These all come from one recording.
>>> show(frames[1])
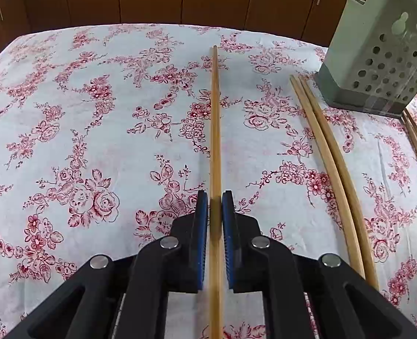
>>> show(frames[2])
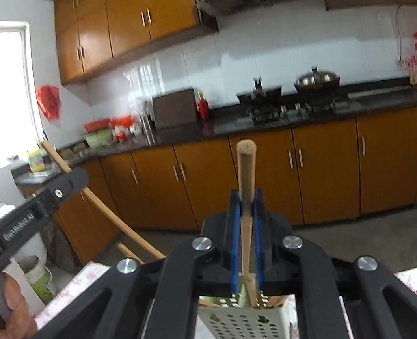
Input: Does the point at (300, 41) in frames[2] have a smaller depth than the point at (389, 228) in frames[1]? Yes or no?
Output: no
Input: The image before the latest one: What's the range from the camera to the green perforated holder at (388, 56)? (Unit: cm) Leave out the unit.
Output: 13.7
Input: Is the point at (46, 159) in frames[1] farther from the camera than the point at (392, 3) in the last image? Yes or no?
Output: no
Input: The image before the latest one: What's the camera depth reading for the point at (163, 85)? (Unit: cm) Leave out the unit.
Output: 18.4
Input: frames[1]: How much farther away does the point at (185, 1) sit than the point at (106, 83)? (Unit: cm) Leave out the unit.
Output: 81.3
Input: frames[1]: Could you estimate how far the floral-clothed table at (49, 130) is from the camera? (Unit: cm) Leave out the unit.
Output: 14.6
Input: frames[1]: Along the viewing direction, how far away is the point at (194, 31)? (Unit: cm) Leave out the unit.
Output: 24.0
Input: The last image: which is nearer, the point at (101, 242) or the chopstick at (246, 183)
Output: chopstick at (246, 183)
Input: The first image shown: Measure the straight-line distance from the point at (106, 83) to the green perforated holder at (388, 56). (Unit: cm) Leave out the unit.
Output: 26.0
